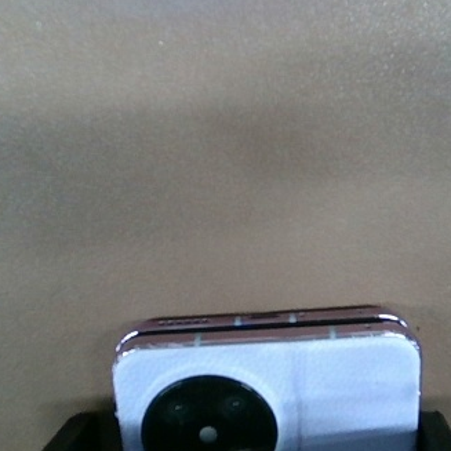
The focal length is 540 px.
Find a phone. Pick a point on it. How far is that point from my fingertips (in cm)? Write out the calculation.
Where the fingertips would meet: pixel (257, 422), depth ≈ 16.4 cm
Phone: pixel (269, 425), depth ≈ 12.5 cm
Forward = object depth - fingertip depth = 12.5 - 16.4 = -3.9 cm
Right of the fingertips ≈ 0.5 cm
Down from the fingertips ≈ -1.4 cm
Distance = sqrt(forward^2 + right^2 + down^2) = sqrt((-3.9)^2 + 0.5^2 + (-1.4)^2) = 4.2 cm
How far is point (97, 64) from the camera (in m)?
0.118
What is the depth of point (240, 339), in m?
0.123
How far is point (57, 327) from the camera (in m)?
0.134
